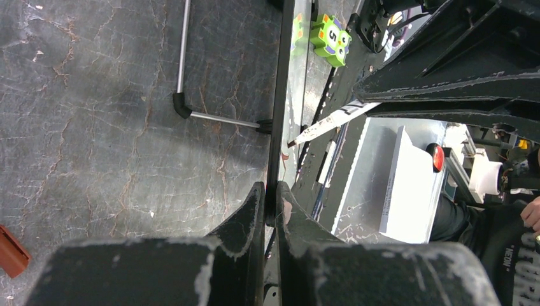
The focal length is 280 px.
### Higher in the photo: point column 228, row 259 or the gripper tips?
the gripper tips

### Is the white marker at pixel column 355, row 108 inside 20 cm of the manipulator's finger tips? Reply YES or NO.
YES

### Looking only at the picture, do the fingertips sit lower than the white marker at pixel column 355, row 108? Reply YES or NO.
YES

